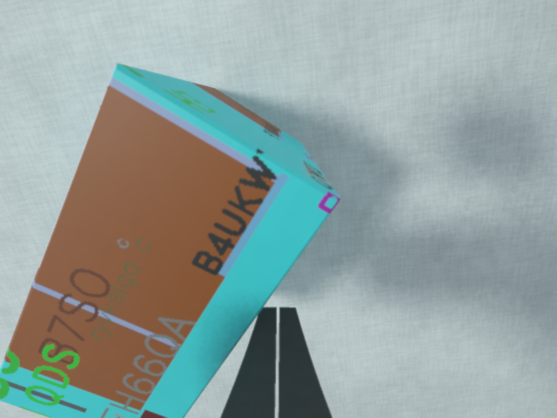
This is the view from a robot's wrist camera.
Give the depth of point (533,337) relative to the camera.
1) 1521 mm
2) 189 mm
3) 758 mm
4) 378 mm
2)

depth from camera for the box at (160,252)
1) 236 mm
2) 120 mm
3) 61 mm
3)

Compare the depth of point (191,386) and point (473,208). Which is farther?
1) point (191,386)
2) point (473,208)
2)

